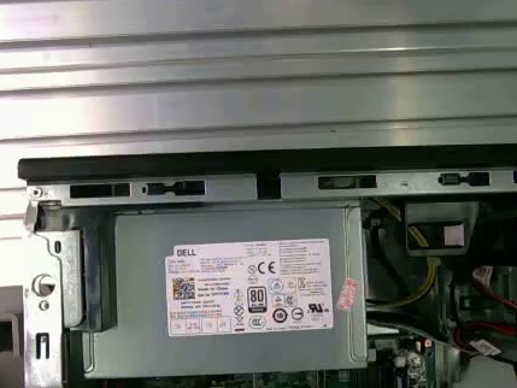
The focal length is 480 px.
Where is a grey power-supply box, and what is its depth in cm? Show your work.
Pixel: (228, 288)
Endpoints: (116, 293), (363, 284)
Size in the image = √((363 − 116)² + (293 − 284)²) = 247 px
True size ≈ 11.6 cm
Depth = focal length × true size / size in the image = 480 × 11.6 / 247 = 22.5 cm
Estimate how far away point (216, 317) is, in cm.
22.4
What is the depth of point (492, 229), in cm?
31.6
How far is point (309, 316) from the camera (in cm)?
22.5
